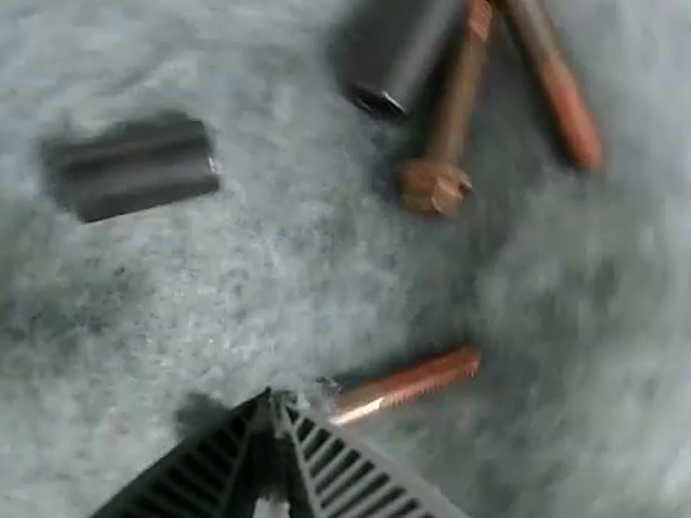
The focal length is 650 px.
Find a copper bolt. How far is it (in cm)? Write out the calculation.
Location: (427, 377)
Opposite edges: (335, 412), (479, 356)
Span in the image = √((479 - 335)² + (412 - 356)²) = 155 px
Actual span ≈ 4.2 cm
Depth = focal length × actual span / span in the image = 650 × 4.2 / 155 = 17.6 cm
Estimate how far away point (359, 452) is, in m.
0.112
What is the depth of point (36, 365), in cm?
16.2
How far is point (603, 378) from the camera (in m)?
0.182
